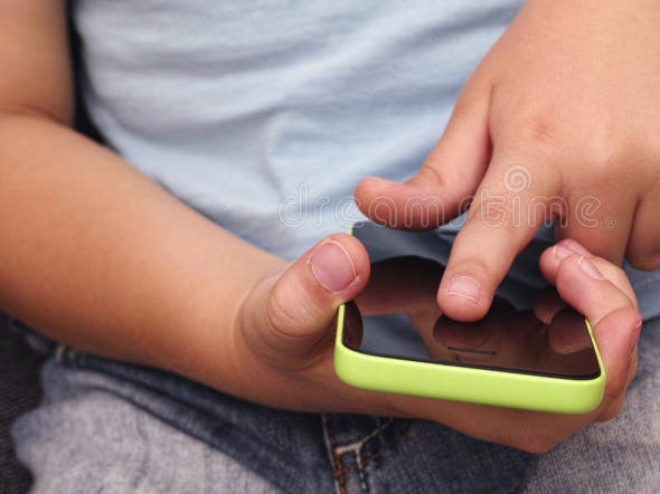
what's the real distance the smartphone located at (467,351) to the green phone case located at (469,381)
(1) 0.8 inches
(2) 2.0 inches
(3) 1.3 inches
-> 1
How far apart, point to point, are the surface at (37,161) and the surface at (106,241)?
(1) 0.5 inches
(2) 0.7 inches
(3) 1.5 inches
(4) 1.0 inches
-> 3
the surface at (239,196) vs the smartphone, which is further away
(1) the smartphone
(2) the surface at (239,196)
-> 2
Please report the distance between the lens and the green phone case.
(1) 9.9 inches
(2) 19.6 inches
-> 1
